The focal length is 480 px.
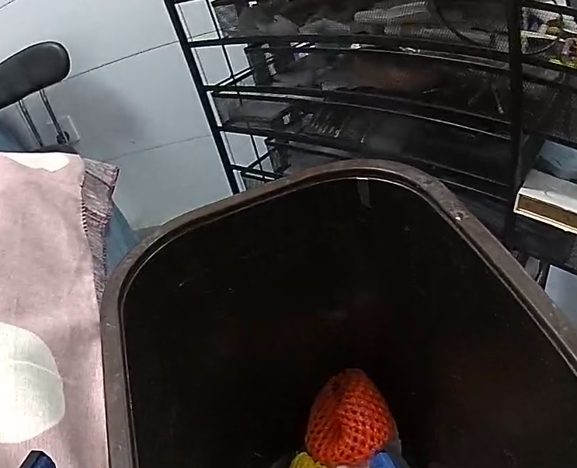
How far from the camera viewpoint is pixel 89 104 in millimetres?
1287

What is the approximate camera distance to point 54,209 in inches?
13.00

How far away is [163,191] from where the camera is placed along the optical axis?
4.815ft

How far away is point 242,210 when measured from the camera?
31.0 centimetres

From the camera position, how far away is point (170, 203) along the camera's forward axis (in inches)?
58.69

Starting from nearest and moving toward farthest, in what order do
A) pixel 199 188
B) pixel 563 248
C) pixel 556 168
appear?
pixel 563 248 < pixel 556 168 < pixel 199 188

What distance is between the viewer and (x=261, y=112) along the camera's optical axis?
2.354 feet

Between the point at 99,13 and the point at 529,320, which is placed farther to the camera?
the point at 99,13

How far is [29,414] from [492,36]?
0.48 meters

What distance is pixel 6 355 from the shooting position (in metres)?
0.18

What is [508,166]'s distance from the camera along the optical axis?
18.19 inches

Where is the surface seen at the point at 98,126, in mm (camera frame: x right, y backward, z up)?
(-551, -1332, 341)

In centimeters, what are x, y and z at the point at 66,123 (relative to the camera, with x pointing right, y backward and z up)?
(-65.1, -131.6, 36.1)

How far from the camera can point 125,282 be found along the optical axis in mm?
268

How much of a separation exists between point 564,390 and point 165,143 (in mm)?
1325

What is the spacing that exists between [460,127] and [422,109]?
0.05m

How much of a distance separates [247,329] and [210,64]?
1.03 m

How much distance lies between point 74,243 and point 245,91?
0.43 meters

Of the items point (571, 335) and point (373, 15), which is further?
point (373, 15)

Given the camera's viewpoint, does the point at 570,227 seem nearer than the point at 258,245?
No

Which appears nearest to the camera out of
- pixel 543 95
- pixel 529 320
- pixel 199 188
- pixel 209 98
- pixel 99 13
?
pixel 529 320

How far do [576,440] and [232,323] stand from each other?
9.66 inches

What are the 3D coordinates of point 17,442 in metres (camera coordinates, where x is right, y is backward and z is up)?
(-0.101, -0.146, -0.076)
